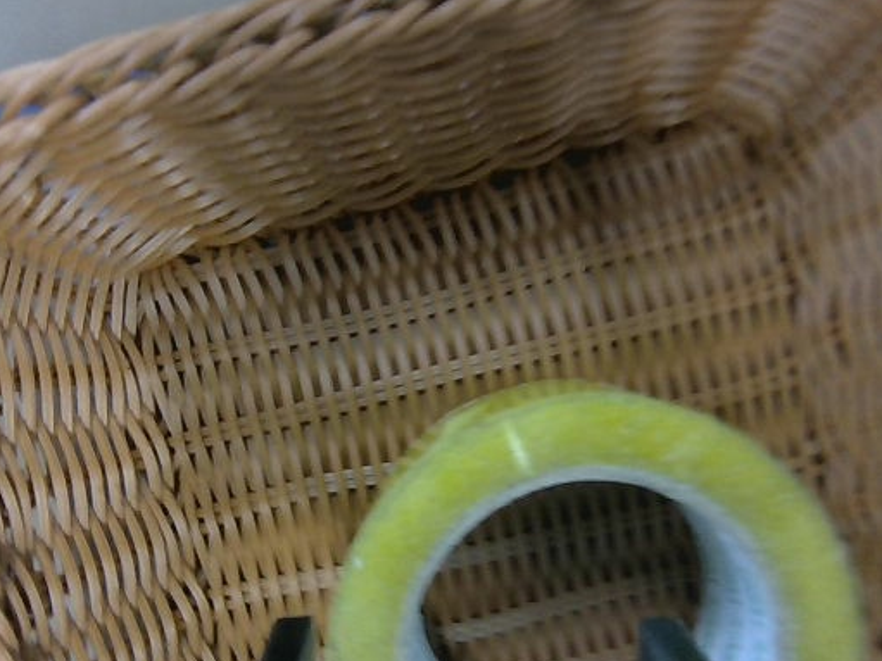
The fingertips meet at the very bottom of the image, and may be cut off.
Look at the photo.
lateral and vertical end effector move to the roll at pixel (781, 625) (inches; positive means right and down):
[3, 0]
